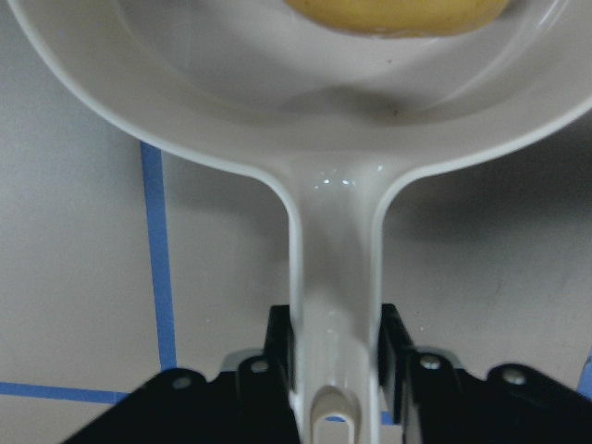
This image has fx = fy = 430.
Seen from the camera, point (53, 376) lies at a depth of 256 mm.
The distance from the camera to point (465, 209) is 207 mm.
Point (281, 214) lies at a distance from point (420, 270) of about 76 mm.
